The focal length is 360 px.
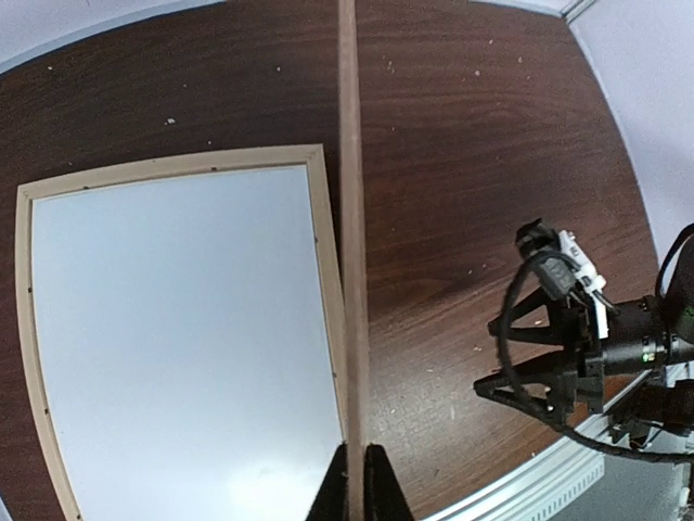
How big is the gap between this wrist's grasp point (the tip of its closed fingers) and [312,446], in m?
0.284

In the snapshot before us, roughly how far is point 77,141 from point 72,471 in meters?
0.369

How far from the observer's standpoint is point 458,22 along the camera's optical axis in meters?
0.464

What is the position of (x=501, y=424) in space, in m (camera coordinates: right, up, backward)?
(0.183, -0.192, -0.408)

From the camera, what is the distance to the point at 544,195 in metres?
0.461

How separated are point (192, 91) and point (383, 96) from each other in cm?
22.8

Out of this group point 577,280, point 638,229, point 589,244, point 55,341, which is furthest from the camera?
point 638,229

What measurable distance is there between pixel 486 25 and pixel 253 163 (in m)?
0.450

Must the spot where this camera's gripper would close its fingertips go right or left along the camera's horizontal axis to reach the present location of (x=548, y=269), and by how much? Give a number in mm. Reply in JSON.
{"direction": "right", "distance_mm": 126}

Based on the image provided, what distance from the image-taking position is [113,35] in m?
0.334

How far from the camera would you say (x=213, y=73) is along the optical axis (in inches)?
14.29

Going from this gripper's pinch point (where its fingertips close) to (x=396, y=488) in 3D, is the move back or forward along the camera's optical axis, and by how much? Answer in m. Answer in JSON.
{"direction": "back", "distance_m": 0.023}

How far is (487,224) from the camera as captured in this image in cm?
42.9

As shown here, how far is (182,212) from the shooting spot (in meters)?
0.337

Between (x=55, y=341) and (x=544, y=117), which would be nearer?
(x=55, y=341)

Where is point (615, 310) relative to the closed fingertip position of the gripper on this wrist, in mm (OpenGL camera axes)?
(189, 24, -128)

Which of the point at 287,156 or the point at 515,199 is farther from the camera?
the point at 515,199

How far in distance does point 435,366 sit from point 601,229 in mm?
361

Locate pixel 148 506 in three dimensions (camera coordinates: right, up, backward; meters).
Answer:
(-0.222, -0.250, -0.290)

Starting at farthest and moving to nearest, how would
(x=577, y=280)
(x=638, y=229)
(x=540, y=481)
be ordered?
(x=638, y=229), (x=540, y=481), (x=577, y=280)

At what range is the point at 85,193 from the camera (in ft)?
1.015

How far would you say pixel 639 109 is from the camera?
529 millimetres

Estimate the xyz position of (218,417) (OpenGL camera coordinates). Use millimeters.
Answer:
(-136, -144, -324)

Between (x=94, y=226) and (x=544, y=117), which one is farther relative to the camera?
(x=544, y=117)

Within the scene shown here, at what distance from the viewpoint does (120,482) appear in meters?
0.287

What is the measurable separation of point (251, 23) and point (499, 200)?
15.55 inches

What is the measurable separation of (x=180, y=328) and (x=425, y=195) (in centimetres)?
30.2
